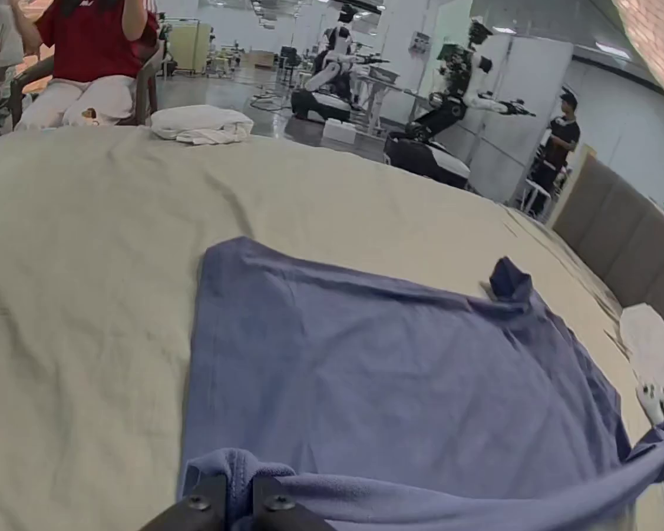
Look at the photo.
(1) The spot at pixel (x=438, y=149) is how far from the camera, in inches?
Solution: 104.3
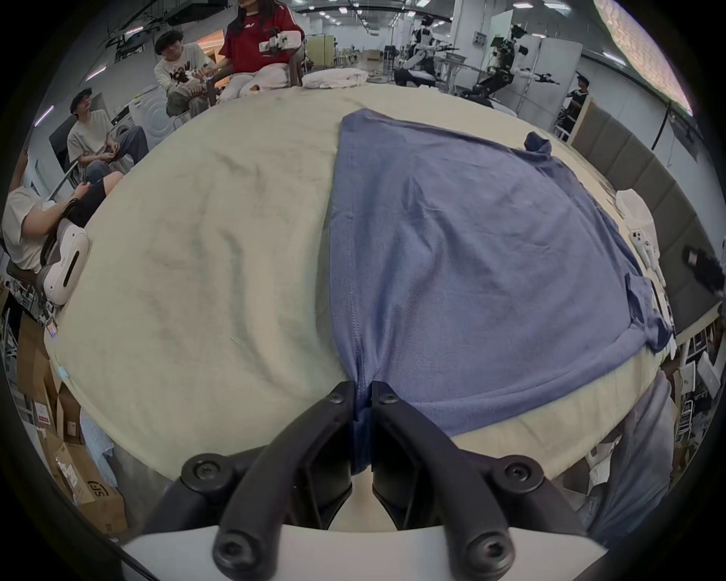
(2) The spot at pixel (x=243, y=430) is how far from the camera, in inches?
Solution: 4.3
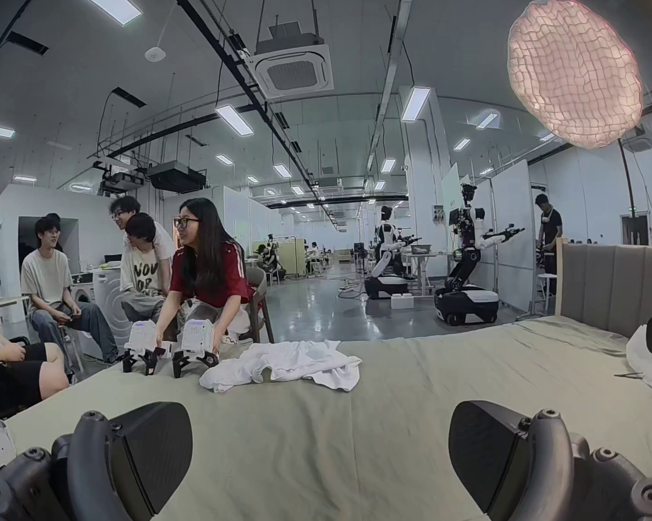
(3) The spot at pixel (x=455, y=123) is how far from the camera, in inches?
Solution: 239.4
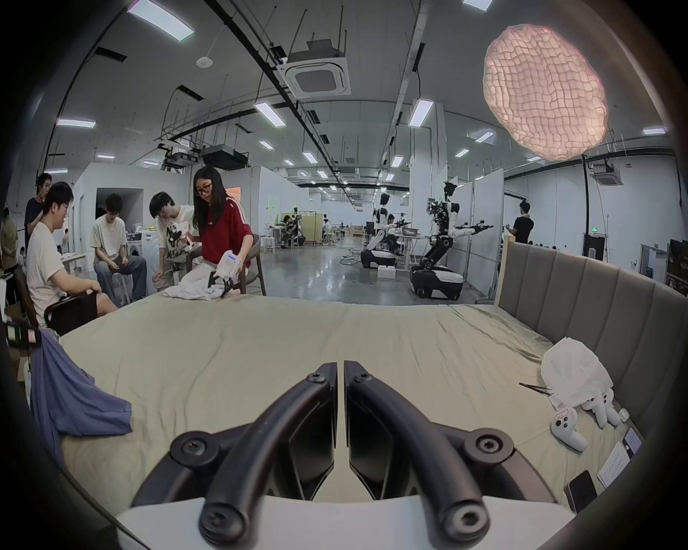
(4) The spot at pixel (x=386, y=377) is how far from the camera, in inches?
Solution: 18.1
